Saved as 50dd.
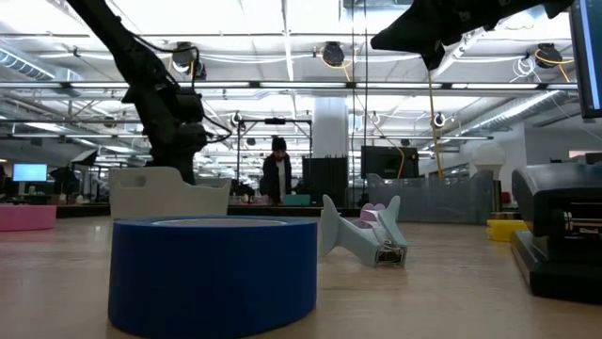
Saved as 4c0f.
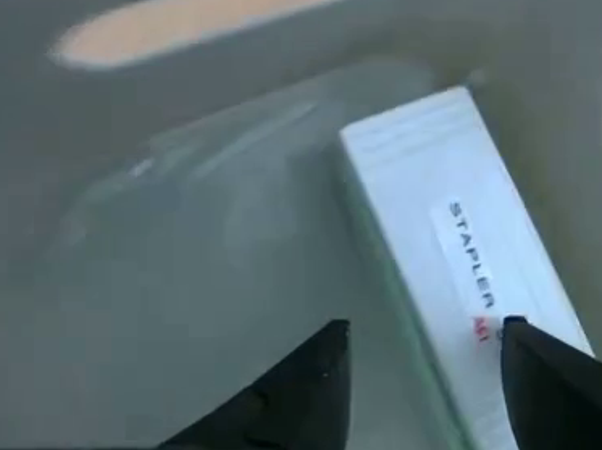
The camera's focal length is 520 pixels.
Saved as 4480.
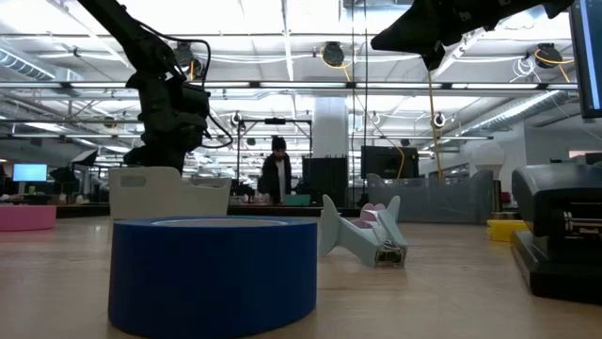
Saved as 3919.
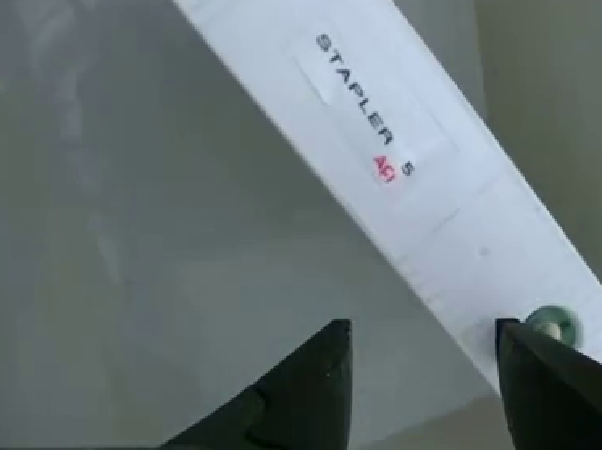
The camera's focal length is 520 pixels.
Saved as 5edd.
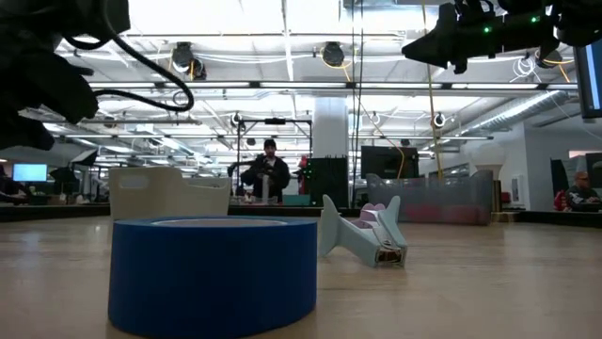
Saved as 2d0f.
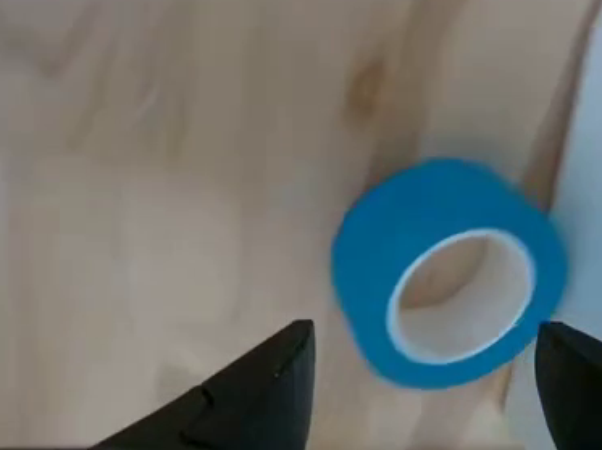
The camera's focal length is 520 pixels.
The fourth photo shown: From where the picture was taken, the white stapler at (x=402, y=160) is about 10 centimeters away.
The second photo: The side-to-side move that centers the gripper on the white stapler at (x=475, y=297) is 1 centimeter to the right.
